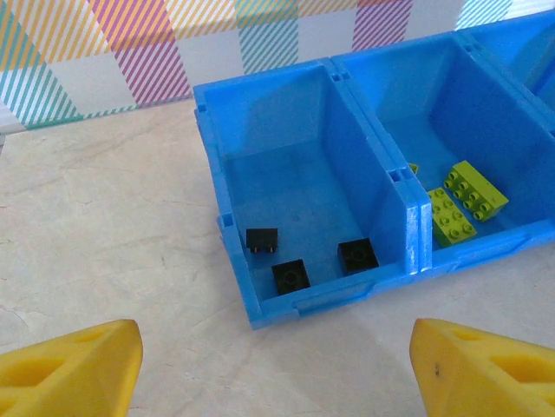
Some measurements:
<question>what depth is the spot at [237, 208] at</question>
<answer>0.400m</answer>
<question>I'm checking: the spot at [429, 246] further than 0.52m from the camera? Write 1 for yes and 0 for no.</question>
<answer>0</answer>
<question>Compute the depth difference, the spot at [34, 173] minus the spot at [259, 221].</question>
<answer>0.062m</answer>
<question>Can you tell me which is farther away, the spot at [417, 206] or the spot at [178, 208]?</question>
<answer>The spot at [178, 208]</answer>
